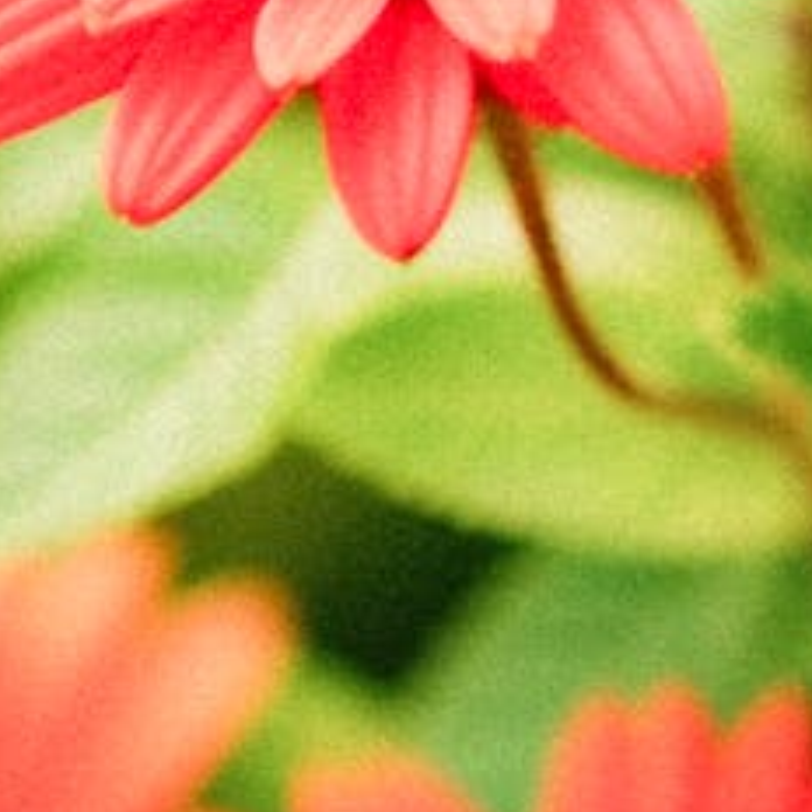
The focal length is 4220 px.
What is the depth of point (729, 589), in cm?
34.2
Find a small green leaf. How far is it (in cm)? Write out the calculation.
Position in the image: (537, 432)
Edge pixels: (323, 362), (806, 523)
Apparent span = √((806 - 323)² + (523 - 362)²) = 509 px
True span ≈ 3.8 cm
Depth = focal length × true span / apparent span = 4220 × 3.8 / 509 = 31.5 cm
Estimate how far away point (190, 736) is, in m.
0.342
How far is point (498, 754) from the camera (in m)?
0.343
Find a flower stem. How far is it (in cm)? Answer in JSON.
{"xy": [719, 414], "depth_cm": 30.4}
